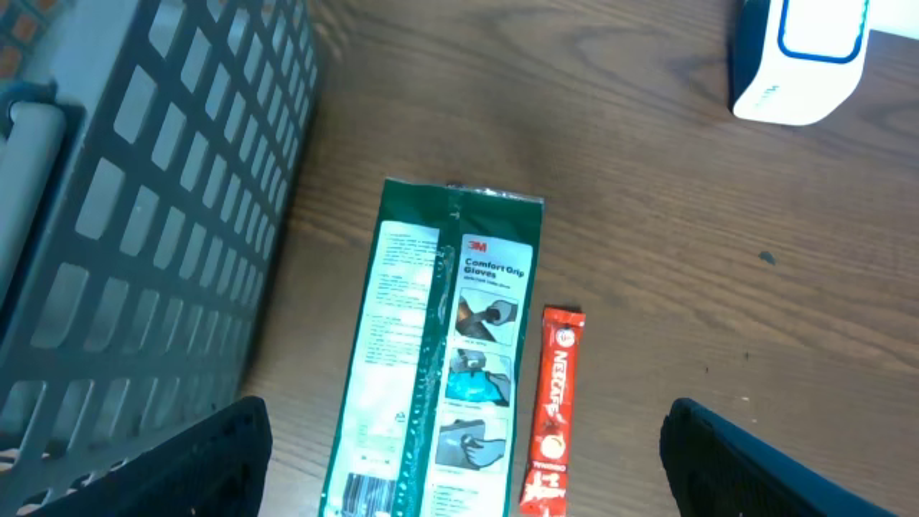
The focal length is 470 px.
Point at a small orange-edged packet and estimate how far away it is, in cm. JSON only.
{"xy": [553, 395], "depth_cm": 36.2}
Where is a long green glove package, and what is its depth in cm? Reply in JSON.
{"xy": [422, 450], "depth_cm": 34.2}
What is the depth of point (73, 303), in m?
0.147
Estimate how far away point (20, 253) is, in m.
0.126
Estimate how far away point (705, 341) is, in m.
0.389
